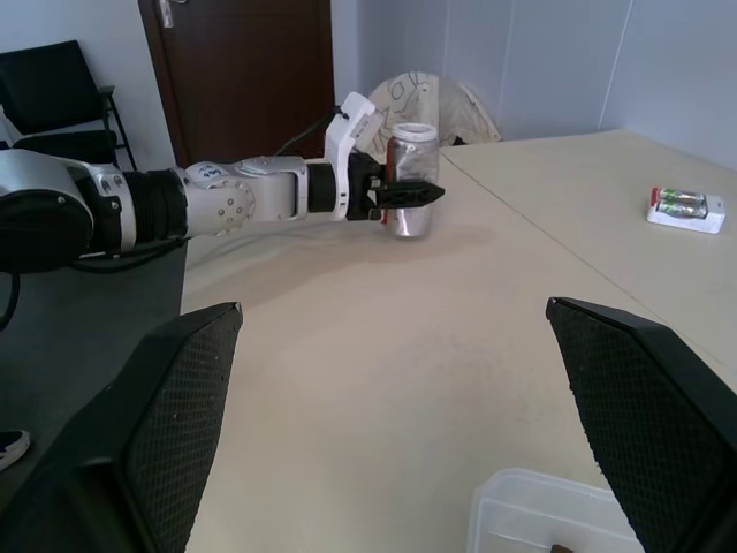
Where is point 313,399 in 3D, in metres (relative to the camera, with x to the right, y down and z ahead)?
(-0.035, 0.087, 0.319)

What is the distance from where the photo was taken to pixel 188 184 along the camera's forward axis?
358mm

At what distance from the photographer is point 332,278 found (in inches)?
17.61

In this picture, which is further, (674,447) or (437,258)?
(437,258)

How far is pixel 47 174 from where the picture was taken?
290 mm

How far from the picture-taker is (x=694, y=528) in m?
0.06

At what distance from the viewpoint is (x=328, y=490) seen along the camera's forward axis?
0.854ft

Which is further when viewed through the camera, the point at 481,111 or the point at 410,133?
the point at 481,111

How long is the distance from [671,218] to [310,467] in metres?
0.51

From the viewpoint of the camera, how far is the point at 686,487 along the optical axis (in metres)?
0.06

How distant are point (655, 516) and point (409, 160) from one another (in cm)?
40.5

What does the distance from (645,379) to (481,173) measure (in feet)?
2.17

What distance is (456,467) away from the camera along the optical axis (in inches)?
10.69

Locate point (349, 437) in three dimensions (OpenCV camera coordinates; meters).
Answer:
(-0.009, 0.104, 0.291)

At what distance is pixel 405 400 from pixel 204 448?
0.25 m

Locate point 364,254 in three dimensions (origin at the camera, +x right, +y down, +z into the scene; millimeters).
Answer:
(1, -23, 486)

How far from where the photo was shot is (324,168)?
16.80 inches

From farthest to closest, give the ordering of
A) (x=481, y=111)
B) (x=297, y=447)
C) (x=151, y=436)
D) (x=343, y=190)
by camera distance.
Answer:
1. (x=481, y=111)
2. (x=343, y=190)
3. (x=297, y=447)
4. (x=151, y=436)

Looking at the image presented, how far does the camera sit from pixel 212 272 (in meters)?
0.46

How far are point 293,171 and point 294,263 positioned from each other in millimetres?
102

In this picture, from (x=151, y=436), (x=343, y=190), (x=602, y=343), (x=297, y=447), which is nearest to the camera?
(x=151, y=436)

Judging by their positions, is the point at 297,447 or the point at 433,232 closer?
the point at 297,447

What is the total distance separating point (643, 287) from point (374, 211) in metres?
0.27
